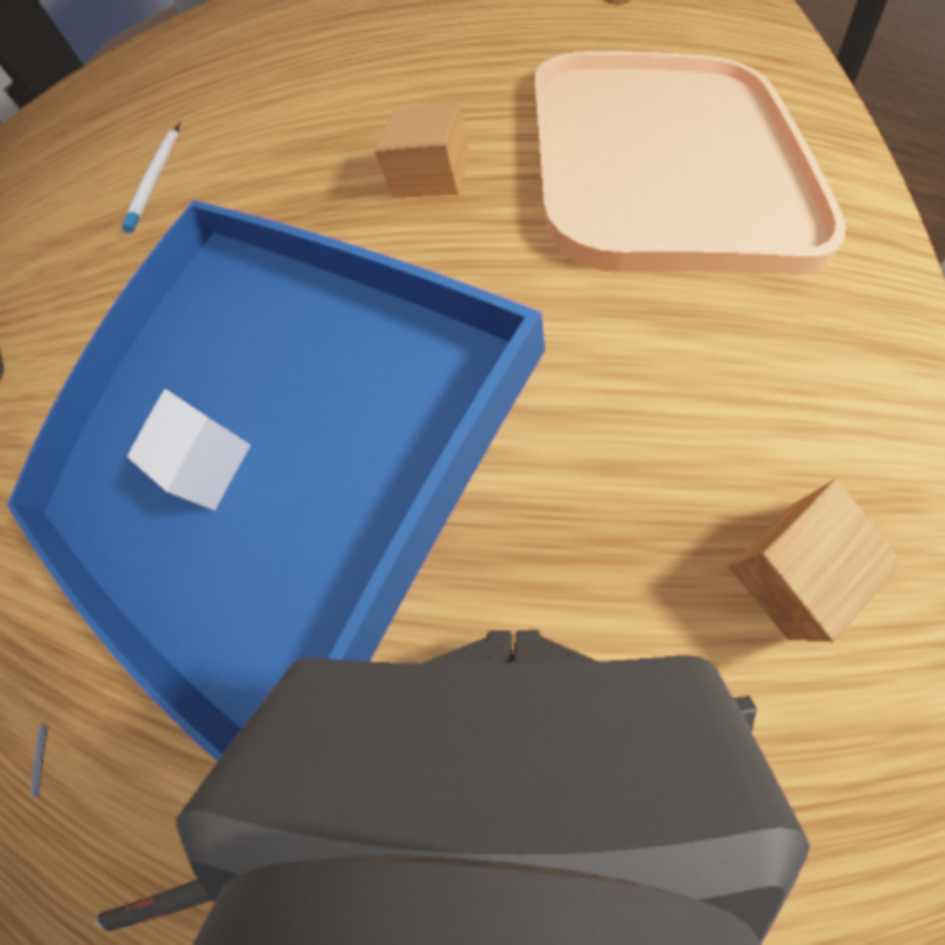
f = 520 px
Vertical offset of the block near (188,451) w.r.t. gripper axis, tool frame. Reply in plain English.
=> About 5.2 cm up.
Vertical offset of the pen near (150,182) w.r.t. gripper axis, tool frame. Reply in plain English.
=> About 21.4 cm up.
Vertical offset of the cube near (816,566) w.r.t. gripper axis, tool frame. Reply in plain English.
=> About 2.5 cm up.
Vertical offset of the tray near (678,168) w.r.t. gripper axis, tool frame. Reply in plain English.
=> About 17.2 cm up.
